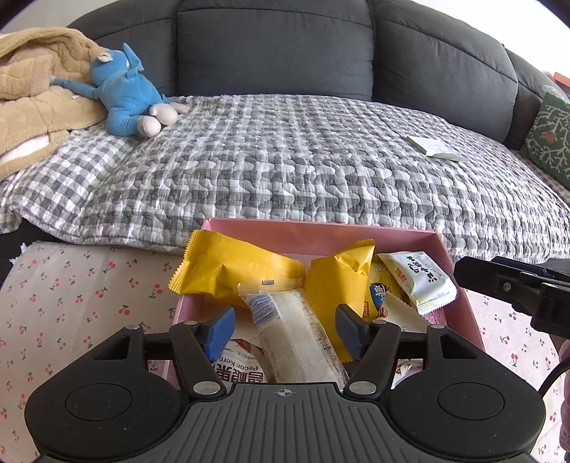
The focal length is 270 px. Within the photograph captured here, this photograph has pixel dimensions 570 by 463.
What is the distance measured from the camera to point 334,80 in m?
0.60

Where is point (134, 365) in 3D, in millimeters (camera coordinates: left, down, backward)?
(44, 34, -62)

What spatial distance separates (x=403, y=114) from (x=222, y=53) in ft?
1.62

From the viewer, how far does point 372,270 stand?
242 mm

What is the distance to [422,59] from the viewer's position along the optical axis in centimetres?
55.6

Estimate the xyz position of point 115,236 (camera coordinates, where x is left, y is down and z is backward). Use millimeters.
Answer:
(200, -11, -267)

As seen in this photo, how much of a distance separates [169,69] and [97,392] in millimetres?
799

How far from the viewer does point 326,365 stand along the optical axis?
0.505 feet

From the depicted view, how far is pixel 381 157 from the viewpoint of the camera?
338 millimetres

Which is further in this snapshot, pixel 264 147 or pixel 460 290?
pixel 264 147

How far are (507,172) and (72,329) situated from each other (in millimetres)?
752

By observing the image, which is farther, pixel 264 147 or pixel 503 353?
pixel 264 147

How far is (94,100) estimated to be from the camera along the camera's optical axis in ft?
1.52

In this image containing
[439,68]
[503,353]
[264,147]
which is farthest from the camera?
[439,68]

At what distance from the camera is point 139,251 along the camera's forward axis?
0.29m

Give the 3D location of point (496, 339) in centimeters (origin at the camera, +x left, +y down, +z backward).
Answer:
(-24.3, 10.7, -22.2)

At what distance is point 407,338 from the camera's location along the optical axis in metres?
0.09

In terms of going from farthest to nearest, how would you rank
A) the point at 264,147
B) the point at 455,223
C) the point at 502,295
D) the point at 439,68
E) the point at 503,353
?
1. the point at 439,68
2. the point at 264,147
3. the point at 455,223
4. the point at 503,353
5. the point at 502,295

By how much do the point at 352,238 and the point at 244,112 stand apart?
39.1 centimetres

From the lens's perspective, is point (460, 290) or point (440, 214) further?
point (440, 214)

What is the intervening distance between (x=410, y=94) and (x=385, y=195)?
55.7 cm

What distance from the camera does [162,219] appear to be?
0.28 m

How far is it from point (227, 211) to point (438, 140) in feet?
1.35
